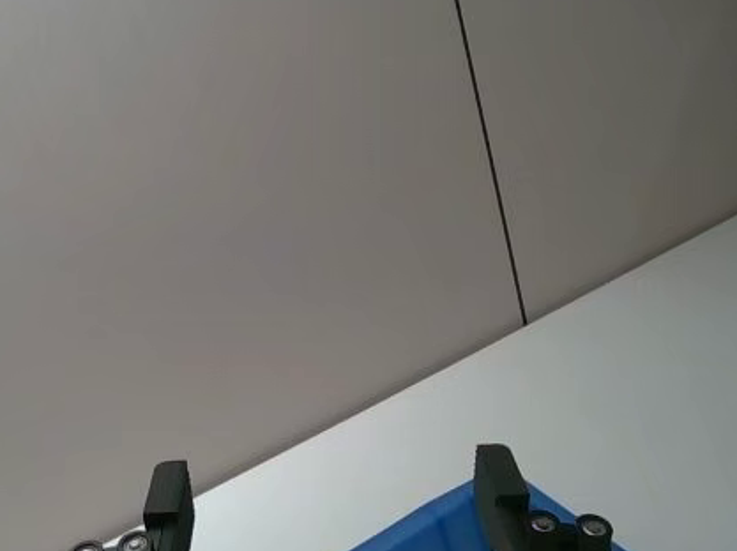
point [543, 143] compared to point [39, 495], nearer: Point [39, 495]
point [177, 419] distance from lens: 55.5 centimeters
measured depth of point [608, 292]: 72.7 centimeters
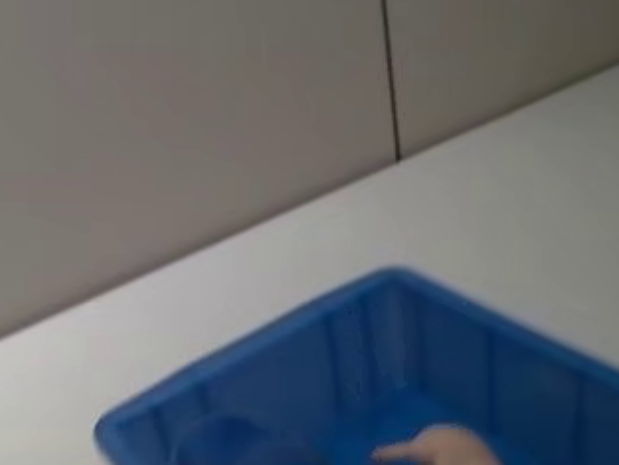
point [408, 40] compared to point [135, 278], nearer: Point [135, 278]
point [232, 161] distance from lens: 60.0 centimeters
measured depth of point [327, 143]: 65.1 centimeters
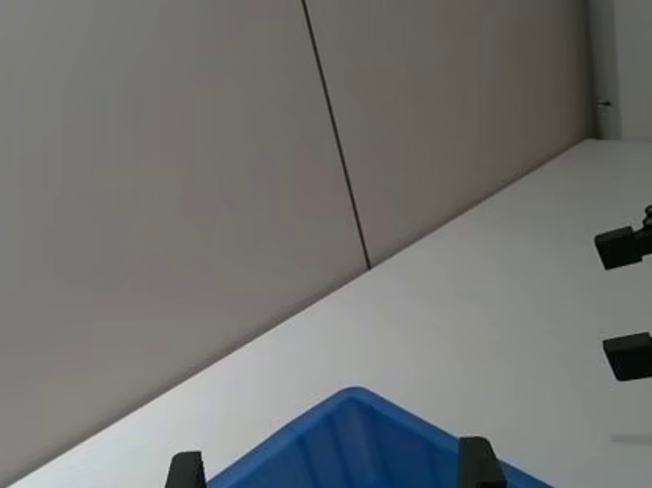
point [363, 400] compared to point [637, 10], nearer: Point [363, 400]
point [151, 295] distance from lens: 54.0 centimeters
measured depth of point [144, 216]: 52.4 centimeters
